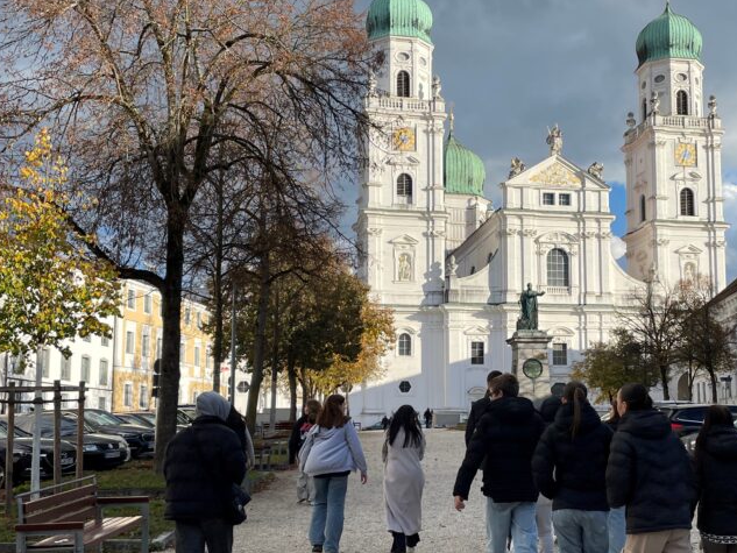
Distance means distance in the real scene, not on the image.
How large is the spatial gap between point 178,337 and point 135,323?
4776cm

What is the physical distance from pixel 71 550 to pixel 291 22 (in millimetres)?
11123

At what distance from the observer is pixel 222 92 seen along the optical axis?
18.0 metres

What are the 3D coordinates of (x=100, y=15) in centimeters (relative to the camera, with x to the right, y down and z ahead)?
(-419, -409, 1681)

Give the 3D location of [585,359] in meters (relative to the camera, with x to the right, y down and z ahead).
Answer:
(15.14, 5.78, 72.50)

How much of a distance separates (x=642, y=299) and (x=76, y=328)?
55.7m

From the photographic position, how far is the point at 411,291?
7981 cm

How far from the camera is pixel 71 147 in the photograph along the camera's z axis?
57.2 feet

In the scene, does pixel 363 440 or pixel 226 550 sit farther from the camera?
pixel 363 440

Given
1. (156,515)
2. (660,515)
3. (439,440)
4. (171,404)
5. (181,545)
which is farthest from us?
(439,440)

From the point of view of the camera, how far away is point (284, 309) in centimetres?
3745

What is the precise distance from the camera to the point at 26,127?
17141 mm

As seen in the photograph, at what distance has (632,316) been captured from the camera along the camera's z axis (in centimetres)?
7494

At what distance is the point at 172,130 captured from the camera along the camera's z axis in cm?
1706

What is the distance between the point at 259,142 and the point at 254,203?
268 centimetres

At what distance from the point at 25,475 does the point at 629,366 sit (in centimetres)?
4378

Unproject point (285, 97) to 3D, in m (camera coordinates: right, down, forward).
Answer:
(-1.43, -3.11, 18.41)

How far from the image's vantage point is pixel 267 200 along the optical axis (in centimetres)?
1875

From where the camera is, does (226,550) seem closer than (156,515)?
Yes

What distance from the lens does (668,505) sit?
19.4 ft

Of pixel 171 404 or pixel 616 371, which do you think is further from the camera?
pixel 616 371

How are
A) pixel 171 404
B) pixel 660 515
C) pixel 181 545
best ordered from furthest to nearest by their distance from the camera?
pixel 171 404
pixel 181 545
pixel 660 515

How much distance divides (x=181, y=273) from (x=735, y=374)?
60.8 meters
